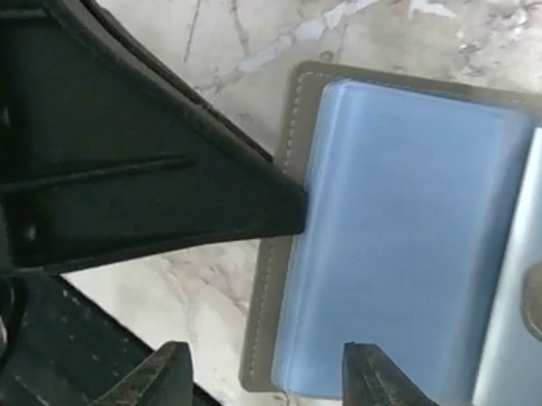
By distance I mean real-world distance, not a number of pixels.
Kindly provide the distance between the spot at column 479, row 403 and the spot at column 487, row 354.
Roughly 17 millimeters
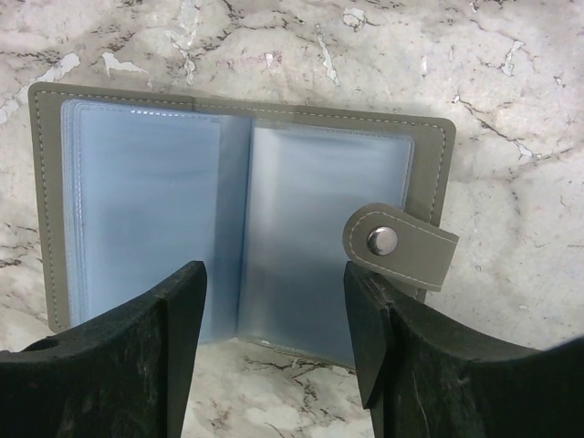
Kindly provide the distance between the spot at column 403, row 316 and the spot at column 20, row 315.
Roughly 203 millimeters
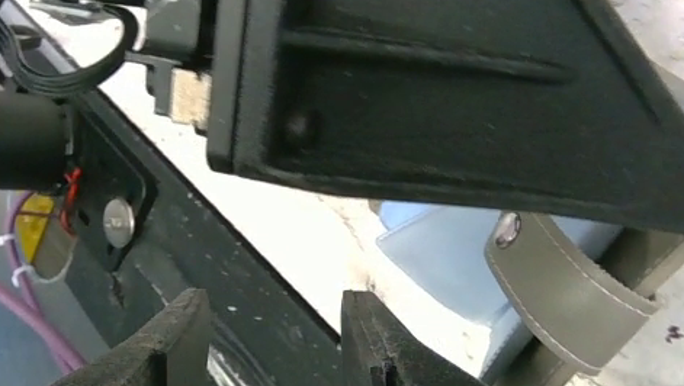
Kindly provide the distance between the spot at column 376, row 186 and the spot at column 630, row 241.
Roughly 82 millimeters
